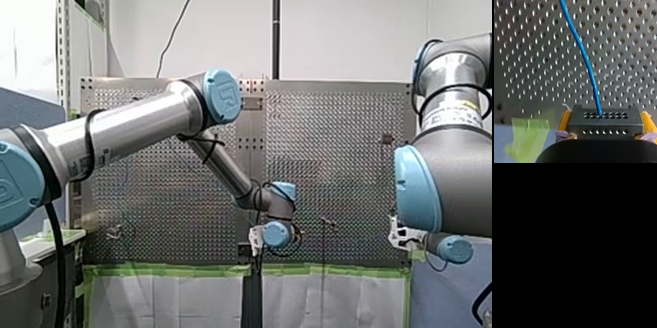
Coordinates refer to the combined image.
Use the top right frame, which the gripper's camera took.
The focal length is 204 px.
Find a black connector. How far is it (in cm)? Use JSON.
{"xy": [605, 121], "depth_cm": 11.1}
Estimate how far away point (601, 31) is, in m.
0.306
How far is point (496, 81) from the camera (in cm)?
35.2
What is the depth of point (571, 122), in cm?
11.1
